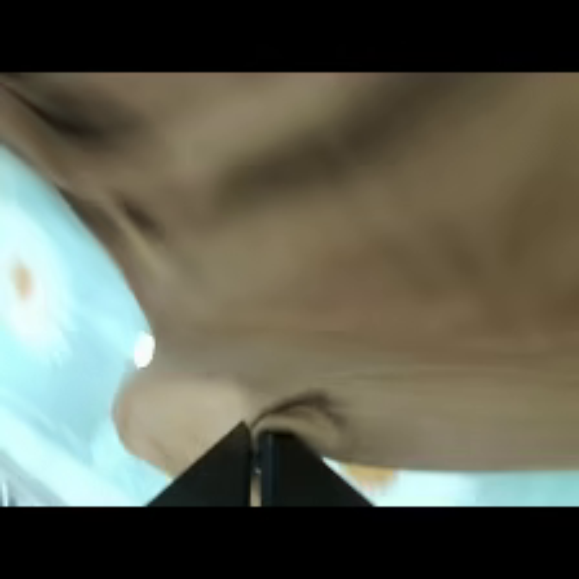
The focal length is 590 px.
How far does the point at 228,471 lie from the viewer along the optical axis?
149 millimetres

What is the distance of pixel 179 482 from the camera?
0.143 meters

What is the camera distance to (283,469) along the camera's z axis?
6.03 inches
